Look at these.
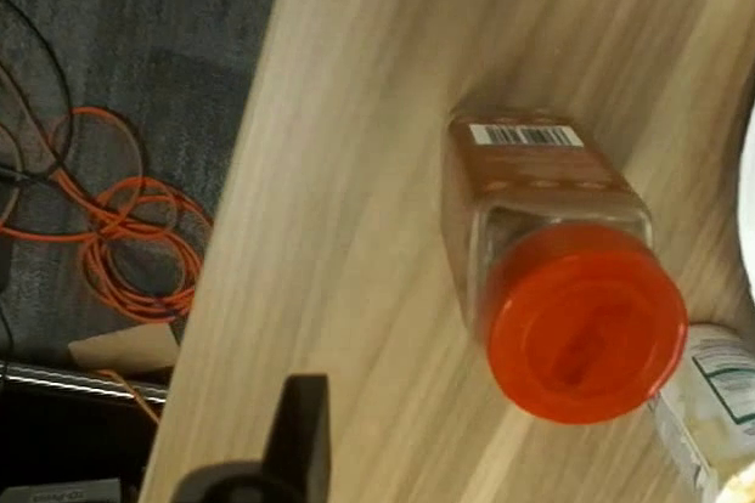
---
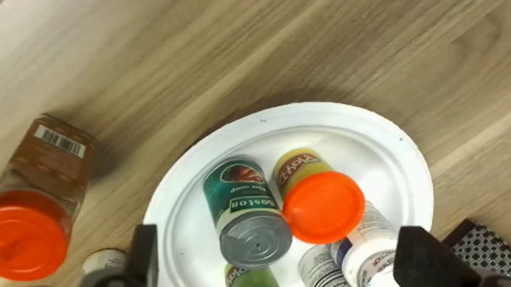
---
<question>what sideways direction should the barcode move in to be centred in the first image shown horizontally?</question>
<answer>left</answer>
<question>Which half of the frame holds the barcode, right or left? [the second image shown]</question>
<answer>left</answer>
